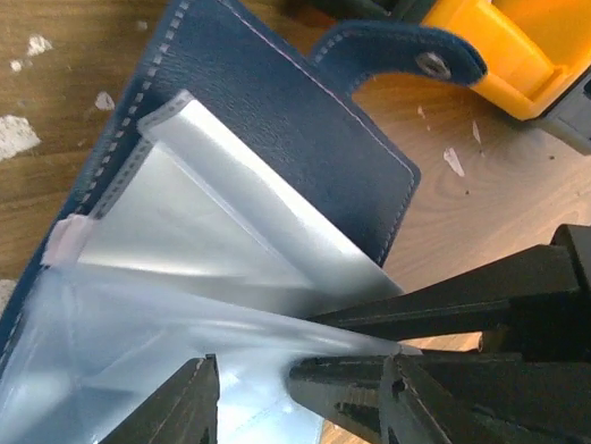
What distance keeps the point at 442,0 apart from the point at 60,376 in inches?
5.98

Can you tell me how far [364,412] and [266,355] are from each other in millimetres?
32

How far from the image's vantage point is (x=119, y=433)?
6.3 cm

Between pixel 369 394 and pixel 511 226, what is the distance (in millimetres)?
207

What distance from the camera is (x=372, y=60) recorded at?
13.2 cm

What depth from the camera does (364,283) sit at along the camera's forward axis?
0.133 metres

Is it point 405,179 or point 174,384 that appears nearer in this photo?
point 174,384

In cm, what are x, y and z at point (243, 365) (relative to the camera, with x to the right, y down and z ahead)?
(-1.4, 3.9, 12.2)

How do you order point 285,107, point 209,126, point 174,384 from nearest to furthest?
point 174,384
point 209,126
point 285,107

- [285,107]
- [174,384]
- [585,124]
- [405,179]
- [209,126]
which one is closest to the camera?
[174,384]

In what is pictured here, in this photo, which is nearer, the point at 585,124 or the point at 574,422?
the point at 574,422

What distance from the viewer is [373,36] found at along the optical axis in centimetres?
12.3

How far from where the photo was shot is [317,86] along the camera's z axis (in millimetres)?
128

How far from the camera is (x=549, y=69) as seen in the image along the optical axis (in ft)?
0.695

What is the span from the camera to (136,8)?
0.388 feet

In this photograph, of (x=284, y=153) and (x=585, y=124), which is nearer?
(x=284, y=153)

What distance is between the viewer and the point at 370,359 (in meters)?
0.122

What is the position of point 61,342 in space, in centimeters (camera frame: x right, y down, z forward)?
(-5.1, 2.6, 9.6)

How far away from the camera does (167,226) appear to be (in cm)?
10.5

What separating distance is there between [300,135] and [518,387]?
0.083 metres

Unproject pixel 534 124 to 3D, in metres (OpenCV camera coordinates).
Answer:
(0.131, -0.054, 0.243)

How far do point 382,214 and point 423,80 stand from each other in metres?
0.098

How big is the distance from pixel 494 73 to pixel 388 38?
9.0cm
